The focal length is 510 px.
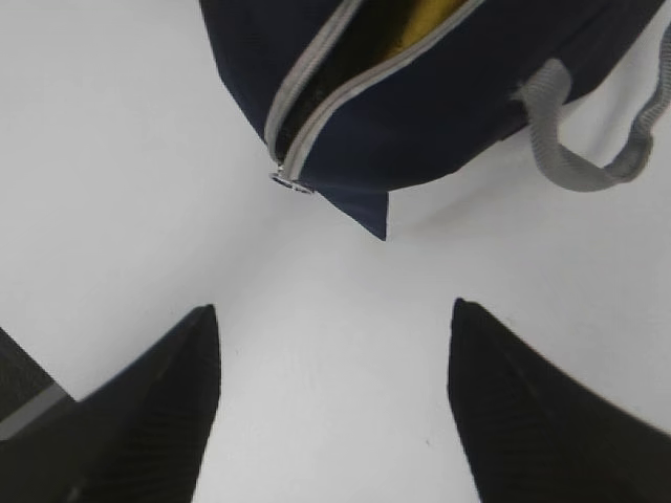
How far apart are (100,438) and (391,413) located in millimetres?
311

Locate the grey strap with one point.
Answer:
(578, 175)

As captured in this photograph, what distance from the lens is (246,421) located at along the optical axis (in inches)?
14.22

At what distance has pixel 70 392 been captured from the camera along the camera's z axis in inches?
14.51

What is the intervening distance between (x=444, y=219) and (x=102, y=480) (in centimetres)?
33.2

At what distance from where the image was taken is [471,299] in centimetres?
36.6

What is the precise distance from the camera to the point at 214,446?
35.9 cm

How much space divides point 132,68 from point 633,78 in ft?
1.237

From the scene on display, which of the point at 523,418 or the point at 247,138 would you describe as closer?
the point at 523,418

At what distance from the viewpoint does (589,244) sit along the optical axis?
36.7 cm

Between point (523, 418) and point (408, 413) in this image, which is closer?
point (523, 418)

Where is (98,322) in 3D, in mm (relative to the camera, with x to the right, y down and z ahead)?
(-175, 66, 377)

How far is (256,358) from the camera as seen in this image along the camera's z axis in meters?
0.367

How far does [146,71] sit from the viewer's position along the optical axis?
1.314 feet

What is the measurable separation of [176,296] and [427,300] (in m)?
0.182

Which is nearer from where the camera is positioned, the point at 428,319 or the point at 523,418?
the point at 523,418

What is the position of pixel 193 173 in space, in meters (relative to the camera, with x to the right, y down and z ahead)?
(-0.109, -0.044, 0.389)

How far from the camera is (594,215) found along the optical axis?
0.370 m
